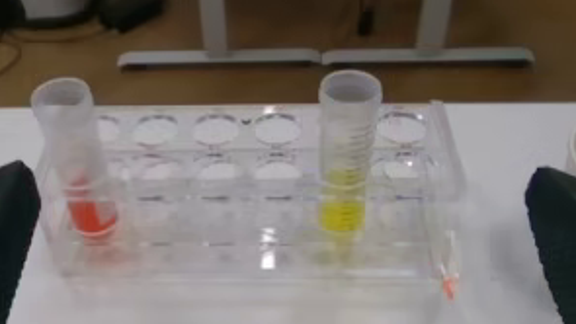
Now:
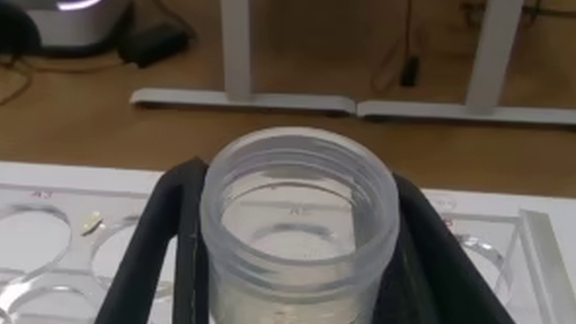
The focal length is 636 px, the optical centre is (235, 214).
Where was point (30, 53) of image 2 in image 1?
[16, 26]
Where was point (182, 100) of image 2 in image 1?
[165, 60]
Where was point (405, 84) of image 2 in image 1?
[362, 34]
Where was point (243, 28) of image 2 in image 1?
out of view
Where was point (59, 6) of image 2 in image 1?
out of view
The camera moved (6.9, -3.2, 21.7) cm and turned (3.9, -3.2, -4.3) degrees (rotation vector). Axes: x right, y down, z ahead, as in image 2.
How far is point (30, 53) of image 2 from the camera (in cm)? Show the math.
Same point in image 1: (16, 26)
Lens distortion: small
With the camera's turn undone = (16, 26) rotated by (-3.9, 3.2, 4.3) degrees = (71, 61)
Disparity in x = 71 - 30 = 41 px
Pixels from centre = 71 - 235 = -164 px
Depth = (focal length * move right - pixels from centre * move ahead) / disparity = (636 * 6.9 - (-164) * 21.7) / 41 = (4388.4 - (-3558.8)) / 41 = 7947.2 / 41 = 193.8 cm
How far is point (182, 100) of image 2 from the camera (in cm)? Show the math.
Same point in image 1: (165, 60)
Lens distortion: small
With the camera's turn undone = (165, 60) rotated by (-3.9, 3.2, 4.3) degrees = (211, 102)
Disparity in x = 211 - 182 = 29 px
Pixels from centre = 211 - 235 = -24 px
Depth = (focal length * move right - pixels from centre * move ahead) / disparity = (636 * 6.9 - (-24) * 21.7) / 29 = (4388.4 - (-520.8)) / 29 = 4909.2 / 29 = 169.3 cm
